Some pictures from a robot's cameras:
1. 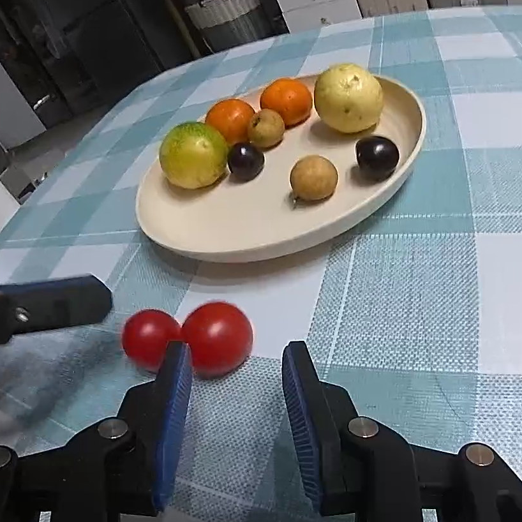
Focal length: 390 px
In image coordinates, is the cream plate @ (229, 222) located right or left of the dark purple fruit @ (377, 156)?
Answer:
left
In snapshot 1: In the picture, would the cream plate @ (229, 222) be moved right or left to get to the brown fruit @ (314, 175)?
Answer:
right
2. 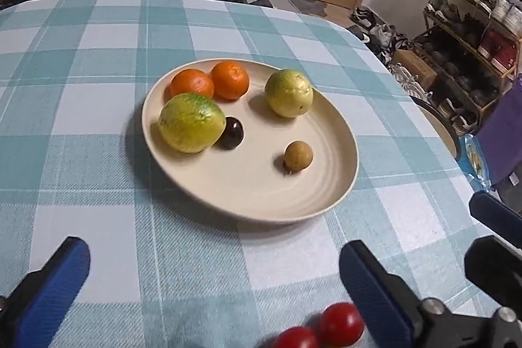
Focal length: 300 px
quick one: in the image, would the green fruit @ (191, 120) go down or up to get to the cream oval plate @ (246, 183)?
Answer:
down
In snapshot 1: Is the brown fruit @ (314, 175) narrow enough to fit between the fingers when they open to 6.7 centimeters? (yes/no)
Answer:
yes
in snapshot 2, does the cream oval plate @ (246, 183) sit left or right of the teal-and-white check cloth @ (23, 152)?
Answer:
right
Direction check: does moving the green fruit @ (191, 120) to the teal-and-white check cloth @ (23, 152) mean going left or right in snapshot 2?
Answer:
left
